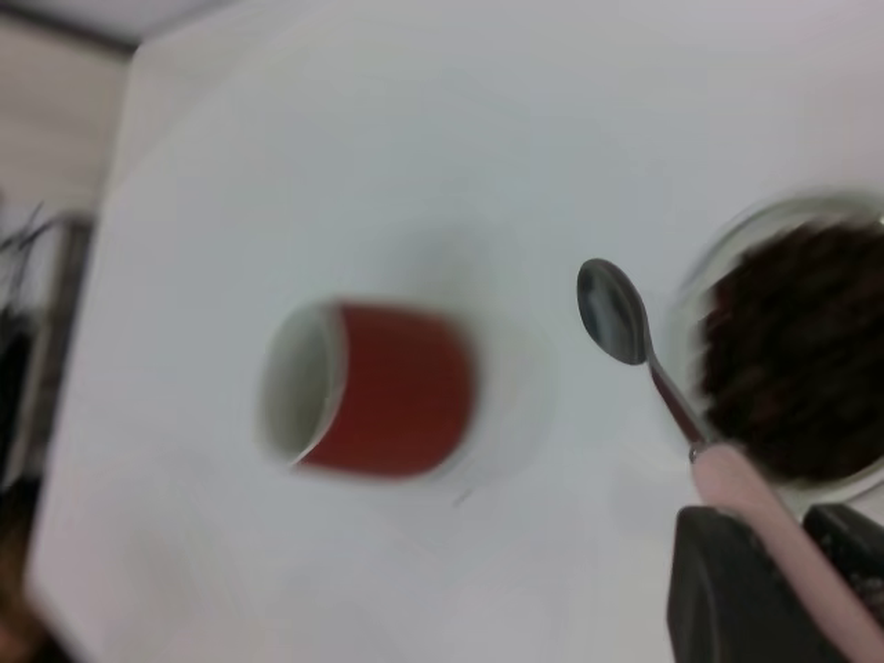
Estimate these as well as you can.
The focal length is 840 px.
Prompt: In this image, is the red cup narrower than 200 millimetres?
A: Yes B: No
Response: A

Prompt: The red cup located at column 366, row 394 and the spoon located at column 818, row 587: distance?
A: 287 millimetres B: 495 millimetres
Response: A

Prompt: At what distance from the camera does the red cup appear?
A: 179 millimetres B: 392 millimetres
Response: B

